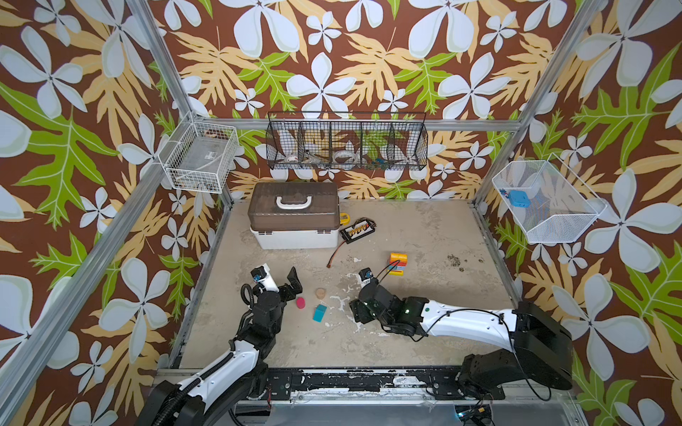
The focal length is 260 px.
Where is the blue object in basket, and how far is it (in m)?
(517, 198), 0.871 m
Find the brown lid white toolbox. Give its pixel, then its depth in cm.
(296, 215), 89.1 cm
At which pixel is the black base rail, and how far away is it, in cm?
(409, 383), 76.5 cm
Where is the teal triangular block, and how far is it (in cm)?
(318, 312), 88.6 cm
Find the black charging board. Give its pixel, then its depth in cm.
(363, 227), 111.0 cm
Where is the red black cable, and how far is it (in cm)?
(329, 265), 101.2 cm
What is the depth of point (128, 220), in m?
0.64
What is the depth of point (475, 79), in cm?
84.8
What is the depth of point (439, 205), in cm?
122.1
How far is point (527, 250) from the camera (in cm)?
93.6
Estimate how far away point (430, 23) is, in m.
0.73
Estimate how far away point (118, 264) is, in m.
0.64
